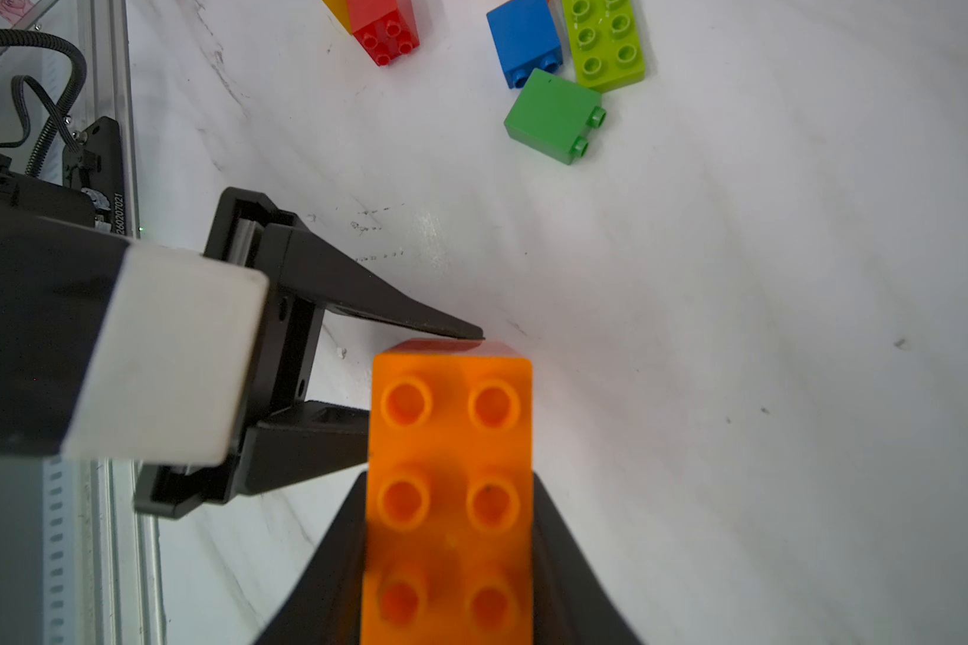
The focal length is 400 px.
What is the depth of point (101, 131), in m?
0.35
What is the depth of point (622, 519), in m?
0.18
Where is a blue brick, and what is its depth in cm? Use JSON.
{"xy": [527, 42], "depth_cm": 20.8}
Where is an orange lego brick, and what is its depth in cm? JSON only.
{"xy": [448, 558], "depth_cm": 6.8}
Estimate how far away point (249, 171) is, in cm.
29.2
